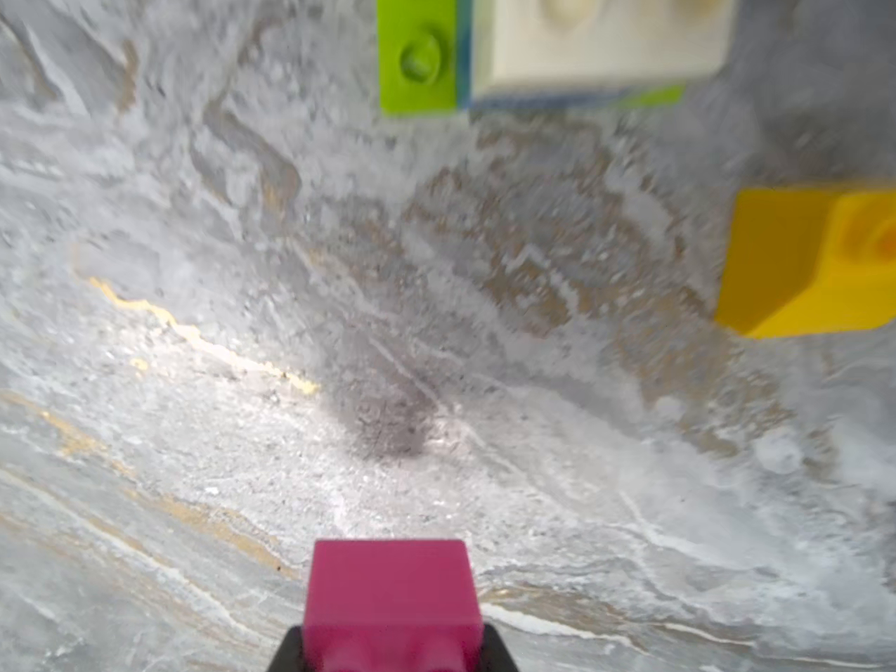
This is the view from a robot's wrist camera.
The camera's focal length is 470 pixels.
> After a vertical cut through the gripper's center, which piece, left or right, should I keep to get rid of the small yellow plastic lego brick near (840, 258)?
left
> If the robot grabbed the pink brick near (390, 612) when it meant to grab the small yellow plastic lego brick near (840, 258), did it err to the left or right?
left
